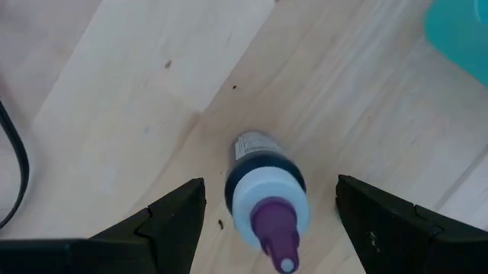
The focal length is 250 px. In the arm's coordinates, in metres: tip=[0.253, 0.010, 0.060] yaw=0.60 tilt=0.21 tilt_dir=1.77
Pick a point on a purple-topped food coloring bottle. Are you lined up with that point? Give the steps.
Purple-topped food coloring bottle: at (267, 199)
Going straight down, the gripper lands at: (268, 182)
Offset right in the image ≈ -0.005 m
Offset up in the image ≈ 0.003 m
Image right, in the arm's axes = (cos(yaw), sin(yaw)) = (cos(0.60), sin(0.60)) = (0.825, 0.565)
Image up, in the arm's axes = (-sin(yaw), cos(yaw)) = (-0.565, 0.825)
Move = offset right × image right + offset up × image up = -0.005 × (0.825, 0.565) + 0.003 × (-0.565, 0.825) = (-0.006, 0.000) m
Target = tip + move = (0.253, 0.010) + (-0.006, 0.000) = (0.247, 0.010) m
Length of the move = √((-0.006)² + 0.000²) = 0.006 m
Lined up (within 0.02 m)? 0.006 < 0.02, so yes
